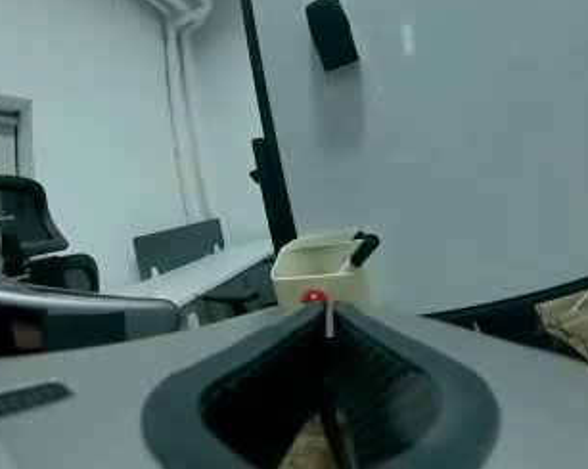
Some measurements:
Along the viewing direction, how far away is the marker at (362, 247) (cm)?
Maybe 30 centimeters.
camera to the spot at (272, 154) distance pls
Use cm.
I'd estimate 43 centimeters.
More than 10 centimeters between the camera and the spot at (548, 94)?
yep
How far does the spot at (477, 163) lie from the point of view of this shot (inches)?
Around 13 inches.
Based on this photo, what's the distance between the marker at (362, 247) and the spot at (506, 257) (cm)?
It's about 21 centimeters.
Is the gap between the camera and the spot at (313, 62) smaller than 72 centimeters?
yep
